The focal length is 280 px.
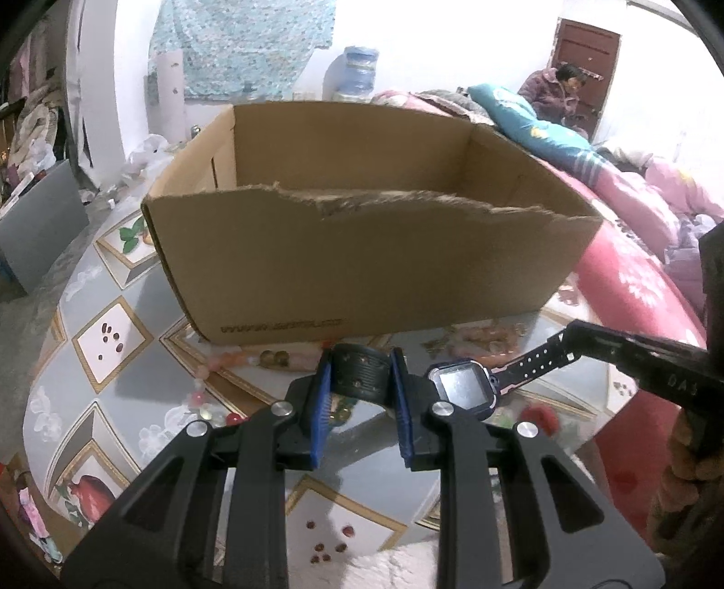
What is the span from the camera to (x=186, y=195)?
91 millimetres

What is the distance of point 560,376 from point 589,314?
0.125 metres

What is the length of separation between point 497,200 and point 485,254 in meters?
0.192

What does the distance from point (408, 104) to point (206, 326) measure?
866mm

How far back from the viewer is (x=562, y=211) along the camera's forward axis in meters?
0.205

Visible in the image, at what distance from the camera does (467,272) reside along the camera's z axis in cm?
16.3

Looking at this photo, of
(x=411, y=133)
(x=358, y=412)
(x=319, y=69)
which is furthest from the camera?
(x=319, y=69)

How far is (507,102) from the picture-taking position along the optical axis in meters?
0.656

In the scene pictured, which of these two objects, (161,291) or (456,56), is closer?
(161,291)

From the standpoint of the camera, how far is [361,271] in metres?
0.144

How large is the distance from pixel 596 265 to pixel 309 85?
2.236 metres

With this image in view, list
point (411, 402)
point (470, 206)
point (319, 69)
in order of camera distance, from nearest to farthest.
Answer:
point (411, 402)
point (470, 206)
point (319, 69)

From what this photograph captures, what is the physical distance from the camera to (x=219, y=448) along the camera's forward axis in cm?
6.3

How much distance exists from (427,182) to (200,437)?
374 mm

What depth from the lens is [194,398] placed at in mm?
148

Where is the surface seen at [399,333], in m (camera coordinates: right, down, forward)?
(0.028, 0.029, 0.206)

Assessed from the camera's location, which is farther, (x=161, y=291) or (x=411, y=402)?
(x=161, y=291)

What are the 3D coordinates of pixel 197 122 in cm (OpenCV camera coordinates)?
(-125.9, -130.3, 156.4)

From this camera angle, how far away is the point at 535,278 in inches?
7.46

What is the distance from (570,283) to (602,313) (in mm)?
85

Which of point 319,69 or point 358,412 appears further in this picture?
point 319,69

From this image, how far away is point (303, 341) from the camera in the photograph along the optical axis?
189 mm

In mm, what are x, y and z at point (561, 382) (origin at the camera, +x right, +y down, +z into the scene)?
(173, 77, 190)
